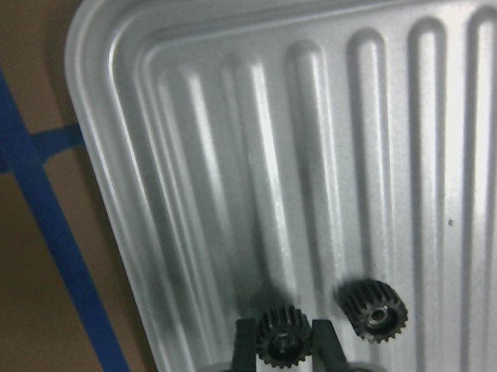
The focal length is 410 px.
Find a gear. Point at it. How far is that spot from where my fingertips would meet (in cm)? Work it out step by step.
Where the fingertips would meet: at (283, 345), depth ≈ 16.0 cm
Gear: at (283, 328), depth ≈ 14.5 cm
Ahead = object depth − fingertip depth = 14.5 − 16.0 = -1.5 cm
Right of the fingertips ≈ -0.1 cm
Down from the fingertips ≈ -1.2 cm
Total distance = √(ahead² + right² + down²) = √((-1.5)² + (-0.1)² + (-1.2)²) = 1.9 cm
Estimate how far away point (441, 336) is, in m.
0.17
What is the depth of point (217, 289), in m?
0.15
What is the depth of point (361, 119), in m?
0.14
